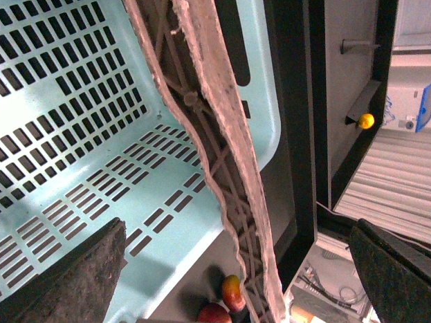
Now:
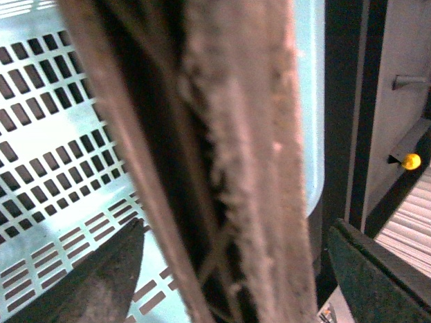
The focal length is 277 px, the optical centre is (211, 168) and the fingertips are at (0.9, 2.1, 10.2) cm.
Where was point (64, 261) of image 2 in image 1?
[51, 229]
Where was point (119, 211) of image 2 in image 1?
[97, 180]
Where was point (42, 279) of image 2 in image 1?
[32, 247]
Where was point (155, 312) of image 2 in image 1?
[144, 252]
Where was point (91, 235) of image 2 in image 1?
[74, 204]
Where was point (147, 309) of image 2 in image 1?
[137, 250]
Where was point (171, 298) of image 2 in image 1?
[157, 239]
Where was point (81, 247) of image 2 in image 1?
[66, 215]
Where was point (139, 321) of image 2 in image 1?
[131, 262]
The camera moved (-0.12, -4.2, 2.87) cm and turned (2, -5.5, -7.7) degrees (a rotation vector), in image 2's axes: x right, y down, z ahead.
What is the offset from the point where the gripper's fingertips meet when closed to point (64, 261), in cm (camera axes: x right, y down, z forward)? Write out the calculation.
Same point in image 1: (51, 229)
Lens distortion: small
With the camera's turn undone = (51, 229) rotated by (-2, 5.5, 7.7) degrees = (77, 216)
Disparity in y = 216 - 261 = -45 px
Pixels from centre = 216 - 168 = 48 px
Depth = (focal length * move down - pixels from centre * move ahead) / disparity = (277 * (-4.2) - 48 * 2.87) / (-45) = (-1163.4 - 137.76) / (-45) = -1301.16 / (-45) = 28.9 cm
Right of the camera: about -15.5 cm
Down from the camera: about 9.8 cm
From the fingertips = (right, down, depth) - fingertips = (-15.5, 9.8, 28.9) - (0.9, 2.1, 10.2) = (-16.4, 7.7, 18.7) cm
Between the fingers? no
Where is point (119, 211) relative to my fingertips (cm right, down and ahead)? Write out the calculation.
Same point in image 1: (97, 180)
Lens distortion: small
With the camera's turn undone = (97, 180) rotated by (-2, 5.5, 7.7) degrees = (126, 176)
Disparity in y = 176 - 211 = -35 px
Pixels from centre = 176 - 168 = 8 px
Depth = (focal length * move down - pixels from centre * move ahead) / disparity = (277 * (-4.2) - 8 * 2.87) / (-35) = (-1163.4 - 22.96) / (-35) = -1186.36 / (-35) = 33.9 cm
Right of the camera: about -11.4 cm
Down from the camera: about 5.4 cm
From the fingertips = (right, down, depth) - fingertips = (-11.4, 5.4, 33.9) - (0.9, 2.1, 10.2) = (-12.3, 3.3, 23.7) cm
Between the fingers? no
